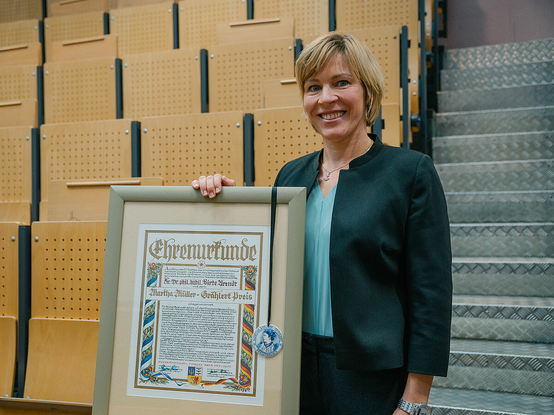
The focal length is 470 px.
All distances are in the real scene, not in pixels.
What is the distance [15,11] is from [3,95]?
5.71 ft

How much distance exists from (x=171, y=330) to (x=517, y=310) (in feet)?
5.78

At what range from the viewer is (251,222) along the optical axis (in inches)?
36.6

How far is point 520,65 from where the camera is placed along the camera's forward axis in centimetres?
365

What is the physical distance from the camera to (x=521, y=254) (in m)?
2.48

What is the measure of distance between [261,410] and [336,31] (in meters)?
0.78

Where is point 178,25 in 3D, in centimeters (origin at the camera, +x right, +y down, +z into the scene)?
(-82, -153, 396)

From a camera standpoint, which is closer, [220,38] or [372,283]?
[372,283]

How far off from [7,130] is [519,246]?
302cm

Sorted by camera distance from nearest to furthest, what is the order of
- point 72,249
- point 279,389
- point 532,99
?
point 279,389
point 72,249
point 532,99

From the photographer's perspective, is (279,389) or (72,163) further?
(72,163)

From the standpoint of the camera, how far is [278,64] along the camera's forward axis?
302cm

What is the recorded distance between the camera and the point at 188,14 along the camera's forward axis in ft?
13.0

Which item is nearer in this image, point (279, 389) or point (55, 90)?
point (279, 389)

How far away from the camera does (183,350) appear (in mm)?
918

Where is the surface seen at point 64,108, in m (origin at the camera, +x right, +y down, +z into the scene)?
(-1.51, -0.70, 3.34)

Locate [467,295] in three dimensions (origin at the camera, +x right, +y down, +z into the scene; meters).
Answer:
(0.97, 0.45, 2.39)

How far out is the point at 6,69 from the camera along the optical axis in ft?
11.8

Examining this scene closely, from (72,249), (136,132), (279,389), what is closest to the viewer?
(279,389)

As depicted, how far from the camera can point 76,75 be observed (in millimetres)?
3361

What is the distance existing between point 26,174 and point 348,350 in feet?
8.67

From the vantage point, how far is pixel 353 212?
35.9 inches

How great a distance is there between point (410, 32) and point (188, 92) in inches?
62.4
